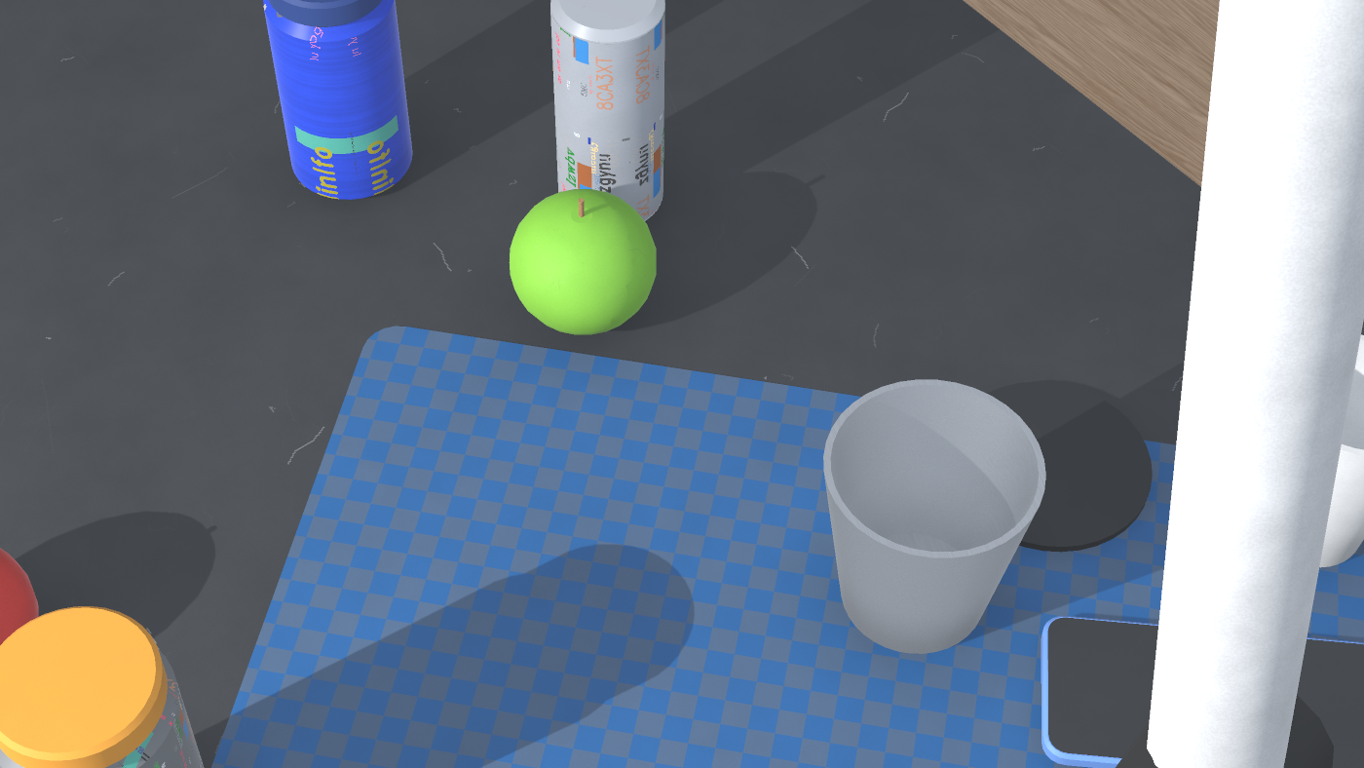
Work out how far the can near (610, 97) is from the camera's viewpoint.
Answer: about 103.5 cm
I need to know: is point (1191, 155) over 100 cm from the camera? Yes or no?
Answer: yes
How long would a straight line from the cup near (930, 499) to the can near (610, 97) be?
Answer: about 24.1 cm
